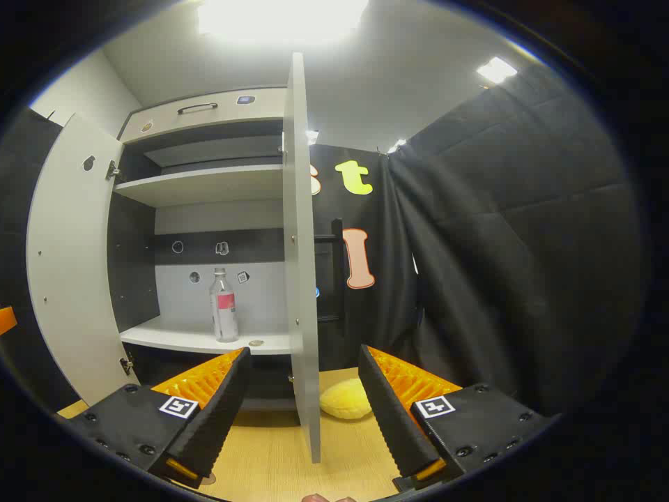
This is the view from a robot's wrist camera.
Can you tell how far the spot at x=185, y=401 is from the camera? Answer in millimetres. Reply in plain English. About 54 mm from the camera.
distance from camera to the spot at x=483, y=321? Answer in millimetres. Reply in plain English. That's 673 mm.
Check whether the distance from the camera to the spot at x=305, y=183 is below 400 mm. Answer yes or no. yes
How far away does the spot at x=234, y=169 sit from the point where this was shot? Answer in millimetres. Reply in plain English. About 393 mm from the camera.
